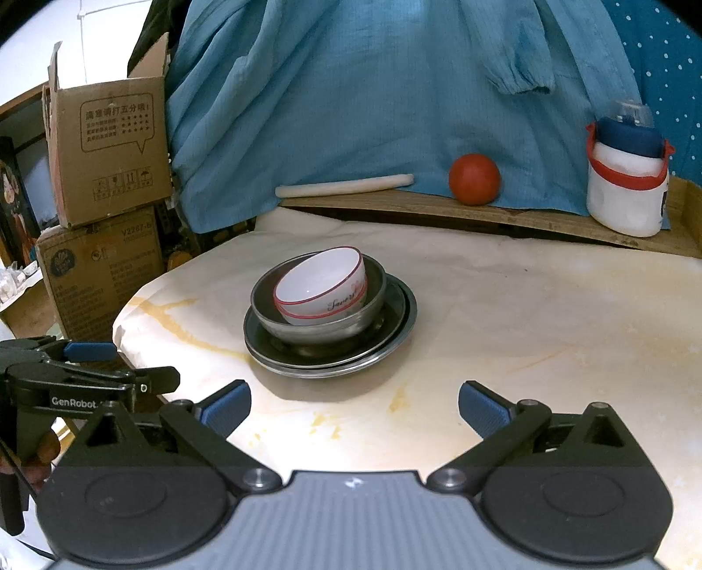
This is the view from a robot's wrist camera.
camera depth of pixel [461, 41] ... 27 cm
camera depth of pixel [179, 207] ... 46 cm
camera depth of pixel [213, 544] ... 4 cm
camera depth of pixel [336, 528] ... 4 cm
camera depth of pixel [534, 340] ... 27 cm
camera depth of pixel [463, 427] ... 21 cm
